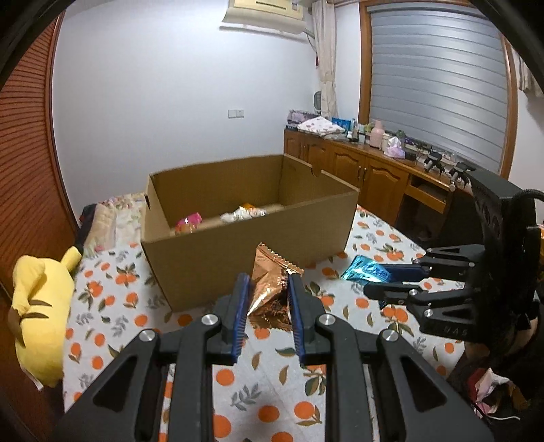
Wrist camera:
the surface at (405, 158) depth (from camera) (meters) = 1.32
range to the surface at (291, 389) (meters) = 0.17
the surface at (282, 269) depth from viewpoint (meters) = 0.13
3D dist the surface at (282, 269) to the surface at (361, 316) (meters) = 0.20
